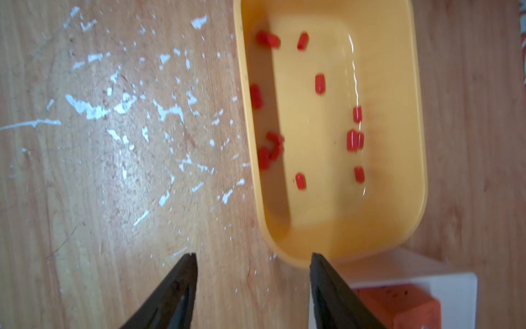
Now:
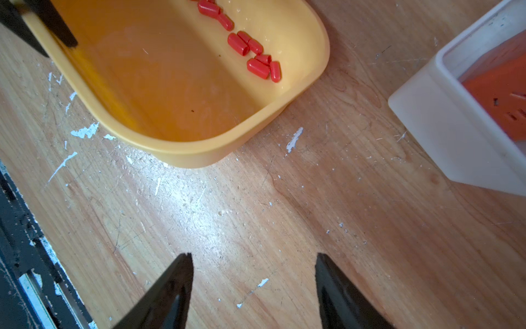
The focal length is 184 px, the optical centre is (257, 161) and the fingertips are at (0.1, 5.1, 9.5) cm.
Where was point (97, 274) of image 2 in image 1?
[9, 272]
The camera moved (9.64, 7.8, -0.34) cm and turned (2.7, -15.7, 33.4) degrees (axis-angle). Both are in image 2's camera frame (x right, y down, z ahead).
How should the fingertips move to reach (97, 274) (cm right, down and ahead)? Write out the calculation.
Match in image 1: (9, 272)
Lens distortion: small
Corrected for the turn = (9, 272) rotated by (-2.7, 15.7, -33.4) degrees = (184, 344)
Disparity in x = 184 - 97 = 87 px
Pixels from centre = 184 - 257 = -73 px
Depth = (focal length × move right - pixels from centre × move ahead) / disparity = (184 × 9.64 - (-73) × (-0.34)) / 87 = (1773.76 - 24.82) / 87 = 1748.94 / 87 = 20.1 cm
Right of the camera ≈ -17.5 cm
Down from the camera ≈ 11.6 cm
From the fingertips = (right, down, depth) - fingertips = (-17.5, 11.6, 20.1) - (0.1, 5.1, 9.5) = (-17.6, 6.5, 10.6) cm
If I closed now, would that point be between the fingertips? no
